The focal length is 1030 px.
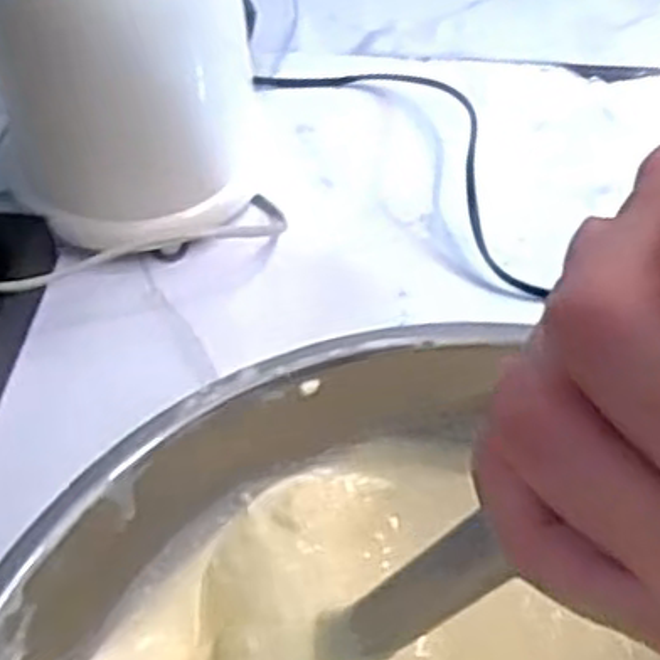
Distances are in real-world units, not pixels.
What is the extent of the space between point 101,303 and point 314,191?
133mm

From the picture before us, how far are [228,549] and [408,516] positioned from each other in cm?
6.4

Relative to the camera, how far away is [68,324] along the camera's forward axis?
1.666 feet

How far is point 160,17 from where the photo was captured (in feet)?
1.45

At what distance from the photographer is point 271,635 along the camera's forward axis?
0.33 metres

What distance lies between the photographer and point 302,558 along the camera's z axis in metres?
0.35

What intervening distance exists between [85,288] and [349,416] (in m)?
0.21

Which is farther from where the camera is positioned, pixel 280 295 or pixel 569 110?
pixel 569 110

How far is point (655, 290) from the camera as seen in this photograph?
0.489 ft

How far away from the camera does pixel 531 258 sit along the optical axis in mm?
526

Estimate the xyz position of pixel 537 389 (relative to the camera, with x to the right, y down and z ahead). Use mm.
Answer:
(32, 9, 162)

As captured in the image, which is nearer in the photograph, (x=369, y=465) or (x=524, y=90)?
(x=369, y=465)

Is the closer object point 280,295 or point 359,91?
point 280,295

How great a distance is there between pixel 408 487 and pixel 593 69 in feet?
1.19

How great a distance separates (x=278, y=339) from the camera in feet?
1.65

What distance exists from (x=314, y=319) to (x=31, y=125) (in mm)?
164

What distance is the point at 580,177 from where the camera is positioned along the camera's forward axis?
57.0cm

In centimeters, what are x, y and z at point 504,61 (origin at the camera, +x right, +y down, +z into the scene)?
(10.9, -16.8, 63.6)

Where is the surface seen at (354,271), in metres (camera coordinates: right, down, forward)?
(0.012, -0.030, 0.528)

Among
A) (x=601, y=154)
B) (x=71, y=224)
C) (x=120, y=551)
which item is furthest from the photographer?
(x=601, y=154)

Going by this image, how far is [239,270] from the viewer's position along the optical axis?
526mm

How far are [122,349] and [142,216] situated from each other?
0.222 feet

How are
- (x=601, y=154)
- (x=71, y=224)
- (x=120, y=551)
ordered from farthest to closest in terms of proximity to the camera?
(x=601, y=154)
(x=71, y=224)
(x=120, y=551)
